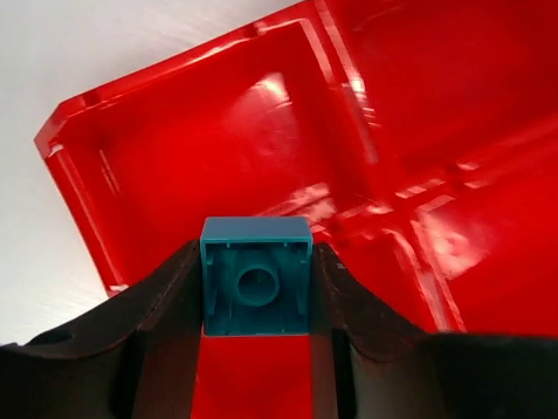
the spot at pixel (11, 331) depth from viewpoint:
31.9 cm
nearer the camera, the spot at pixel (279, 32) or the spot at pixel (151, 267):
the spot at pixel (279, 32)
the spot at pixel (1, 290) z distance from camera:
31.5 cm
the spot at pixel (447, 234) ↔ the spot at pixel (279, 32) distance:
18.8 cm
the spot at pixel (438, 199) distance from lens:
24.5 cm
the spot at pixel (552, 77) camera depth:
31.1 cm
